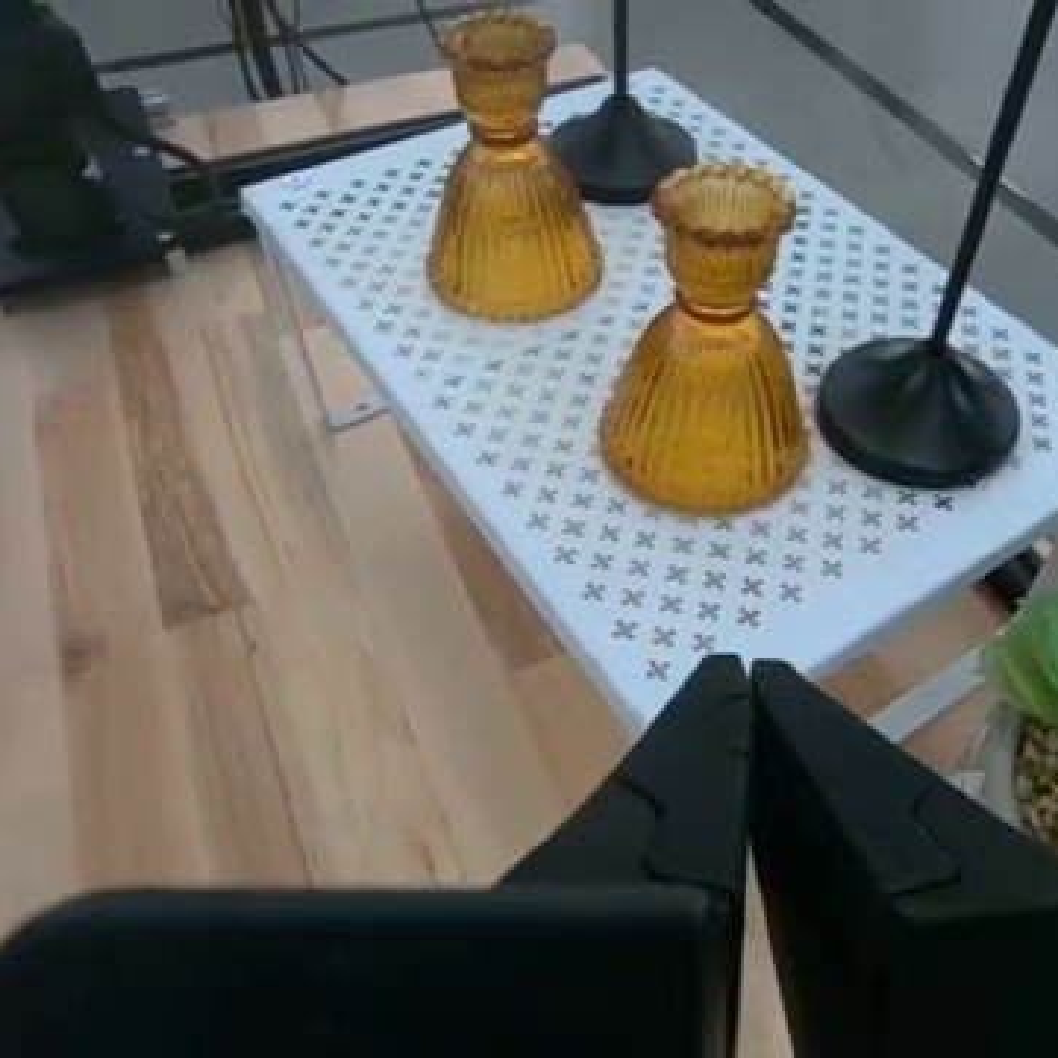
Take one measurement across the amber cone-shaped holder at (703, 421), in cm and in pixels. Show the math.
Physical size ≈ 10.1 cm
Edges: (703, 166), (703, 512)
Apparent size = 512 − 166 = 346 px
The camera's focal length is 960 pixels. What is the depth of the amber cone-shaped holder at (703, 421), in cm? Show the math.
Depth = focal length × physical size / apparent size = 960 × 10.1 / 346 = 28.0 cm
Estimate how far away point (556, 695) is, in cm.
41.3
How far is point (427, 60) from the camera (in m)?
2.629
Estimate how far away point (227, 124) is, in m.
0.693
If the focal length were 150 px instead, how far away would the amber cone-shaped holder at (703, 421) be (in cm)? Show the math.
Depth = focal length × physical size / apparent size = 150 × 10.1 / 346 = 4.4 cm
